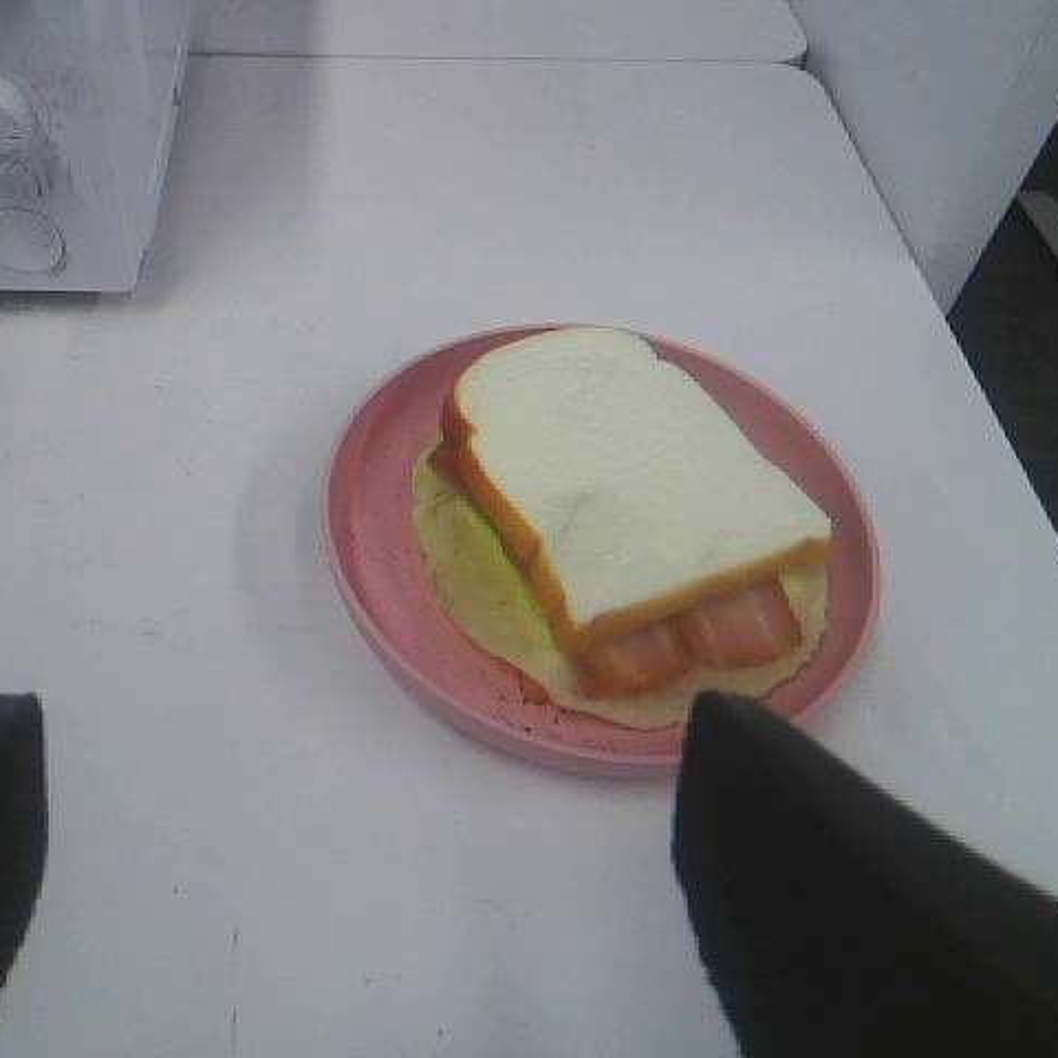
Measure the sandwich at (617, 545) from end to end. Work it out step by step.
Real span ≈ 16.0 cm
Opposite edges: (456, 383), (763, 691)
Span in pixels = sqrt((763 - 456)^2 + (691 - 383)^2) = 435 px
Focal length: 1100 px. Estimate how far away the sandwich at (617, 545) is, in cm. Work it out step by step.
Depth = focal length * real span / span in pixels = 1100 * 16.0 / 435 = 40.5 cm
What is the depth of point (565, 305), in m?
0.541
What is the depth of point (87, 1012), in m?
0.333
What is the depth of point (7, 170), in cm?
44.8
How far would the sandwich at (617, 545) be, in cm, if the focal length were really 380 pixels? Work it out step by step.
Depth = focal length * real span / span in pixels = 380 * 16.0 / 435 = 14.0 cm
